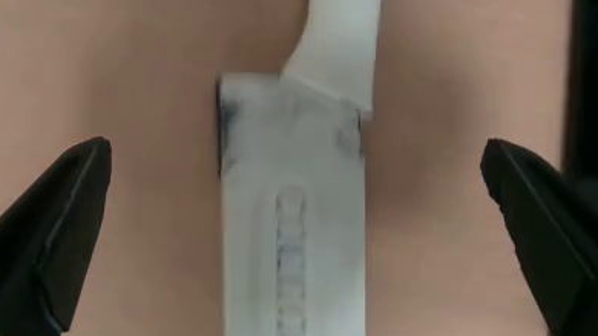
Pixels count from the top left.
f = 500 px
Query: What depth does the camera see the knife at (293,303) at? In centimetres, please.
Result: 15.2 centimetres.
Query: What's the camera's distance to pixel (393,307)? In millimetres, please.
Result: 166 millimetres.
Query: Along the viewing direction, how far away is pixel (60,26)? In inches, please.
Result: 6.6 inches.
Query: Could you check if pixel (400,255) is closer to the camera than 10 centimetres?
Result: No.
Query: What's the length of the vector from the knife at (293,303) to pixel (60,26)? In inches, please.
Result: 4.9 inches.
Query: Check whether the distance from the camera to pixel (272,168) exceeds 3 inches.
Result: Yes.
